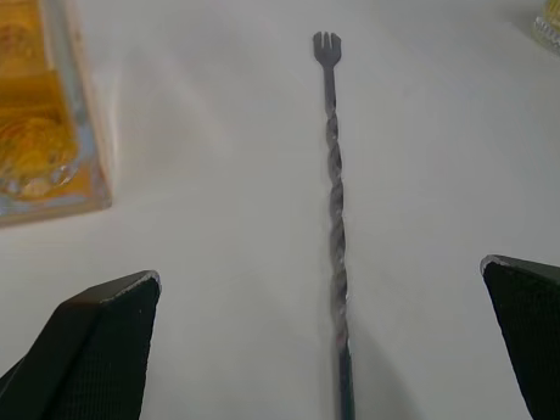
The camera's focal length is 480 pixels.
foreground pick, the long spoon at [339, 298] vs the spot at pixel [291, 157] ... The long spoon at [339, 298]
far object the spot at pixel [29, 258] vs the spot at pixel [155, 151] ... The spot at pixel [155, 151]
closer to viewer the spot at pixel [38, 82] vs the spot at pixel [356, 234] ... The spot at pixel [38, 82]
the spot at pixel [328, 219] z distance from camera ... 177 millimetres
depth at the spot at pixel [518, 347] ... 88 millimetres
